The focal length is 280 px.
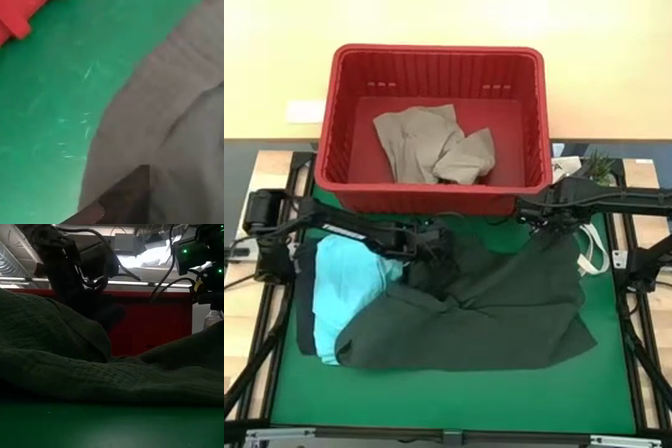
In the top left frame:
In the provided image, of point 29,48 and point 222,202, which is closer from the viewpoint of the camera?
point 222,202

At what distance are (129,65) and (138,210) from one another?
8.5 cm

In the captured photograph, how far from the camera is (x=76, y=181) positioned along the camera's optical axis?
0.437 ft

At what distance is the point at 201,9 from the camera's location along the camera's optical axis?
5.63 inches

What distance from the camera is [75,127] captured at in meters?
0.141

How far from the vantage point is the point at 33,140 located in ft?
0.467

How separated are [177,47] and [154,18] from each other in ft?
0.073

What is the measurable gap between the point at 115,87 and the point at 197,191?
0.064 m

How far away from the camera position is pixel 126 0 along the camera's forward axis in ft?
0.512

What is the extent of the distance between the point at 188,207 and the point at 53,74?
93 mm

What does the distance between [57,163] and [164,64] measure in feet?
0.233

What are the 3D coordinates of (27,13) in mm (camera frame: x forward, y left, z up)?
(147, 41, 48)

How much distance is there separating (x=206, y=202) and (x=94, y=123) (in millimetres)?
65

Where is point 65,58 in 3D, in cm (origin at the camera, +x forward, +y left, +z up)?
(15.2, 2.3, 2.7)

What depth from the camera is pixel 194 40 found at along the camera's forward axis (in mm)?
140

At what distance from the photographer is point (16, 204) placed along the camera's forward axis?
13.5 centimetres

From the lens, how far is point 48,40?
156 millimetres

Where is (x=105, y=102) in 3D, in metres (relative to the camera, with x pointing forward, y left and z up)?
(0.142, 0.003, 0.005)

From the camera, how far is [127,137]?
132 millimetres
